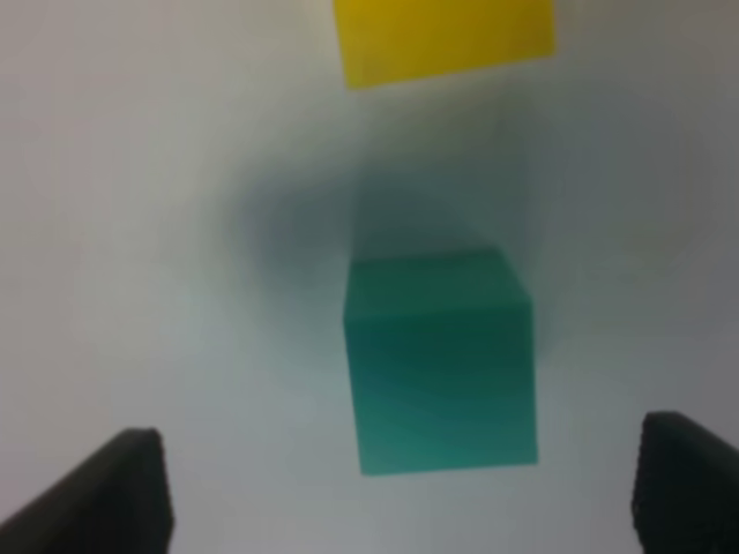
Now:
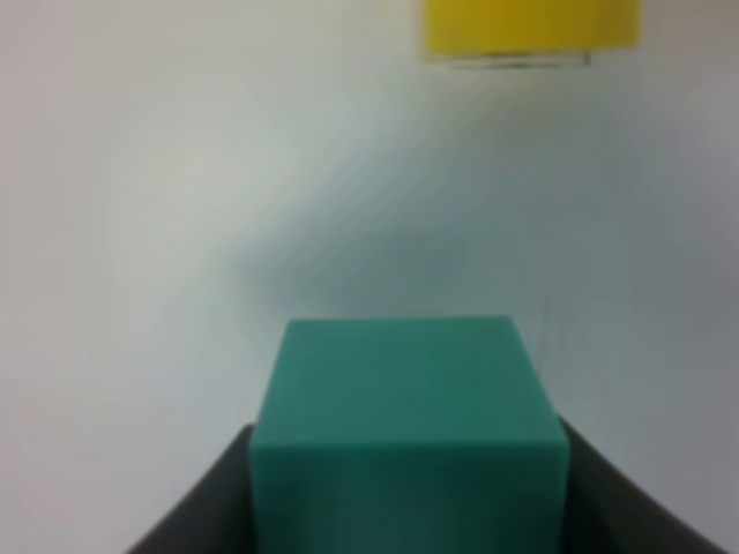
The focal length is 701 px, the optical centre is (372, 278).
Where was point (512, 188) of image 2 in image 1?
[436, 195]
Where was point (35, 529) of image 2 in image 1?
out of view
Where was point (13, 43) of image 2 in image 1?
out of view
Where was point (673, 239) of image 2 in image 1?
[615, 214]
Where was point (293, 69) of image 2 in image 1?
[184, 119]
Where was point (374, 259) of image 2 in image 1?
[312, 291]
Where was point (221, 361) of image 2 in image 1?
[183, 418]
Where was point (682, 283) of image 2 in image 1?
[634, 256]
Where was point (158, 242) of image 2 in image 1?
[93, 316]
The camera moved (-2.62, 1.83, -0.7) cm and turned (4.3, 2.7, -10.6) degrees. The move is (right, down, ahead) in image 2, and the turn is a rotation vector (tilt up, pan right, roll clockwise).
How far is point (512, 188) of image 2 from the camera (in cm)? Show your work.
Match in image 1: (436, 195)
Lens distortion: small
Without the rotation = (436, 195) rotated by (-4.3, -2.7, 10.6) degrees = (412, 258)
Disparity in x = 412 - 512 = -100 px
Pixels from centre = 412 - 372 = 40 px
Depth = (focal length · move right - pixels from centre · move ahead) / disparity = (701 · (-2.62) - 40 · (-0.7)) / (-100) = (-1836.62 - (-28)) / (-100) = -1808.62 / (-100) = 18.1 cm
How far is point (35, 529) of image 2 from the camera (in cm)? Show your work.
Match in image 1: out of view, so can't triangulate
Depth ≈ 20.4 cm
